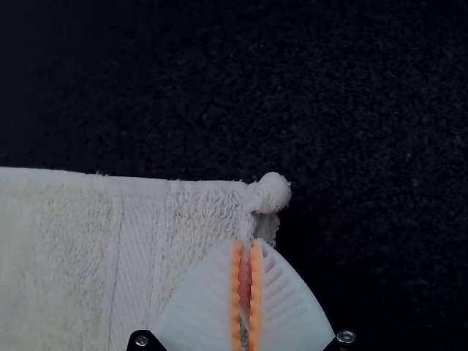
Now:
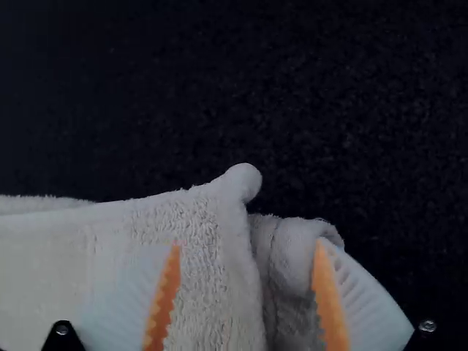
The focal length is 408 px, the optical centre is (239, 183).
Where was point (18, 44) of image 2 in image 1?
out of view
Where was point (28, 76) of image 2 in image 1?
out of view
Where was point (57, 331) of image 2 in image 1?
on the gripper
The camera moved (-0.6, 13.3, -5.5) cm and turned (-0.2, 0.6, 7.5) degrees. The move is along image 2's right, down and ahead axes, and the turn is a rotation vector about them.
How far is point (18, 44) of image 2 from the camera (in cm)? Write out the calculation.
Match in image 1: out of view, so can't triangulate
Depth ≈ 27.7 cm
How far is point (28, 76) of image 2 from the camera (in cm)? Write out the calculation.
Match in image 1: out of view, so can't triangulate
Depth ≈ 25.5 cm
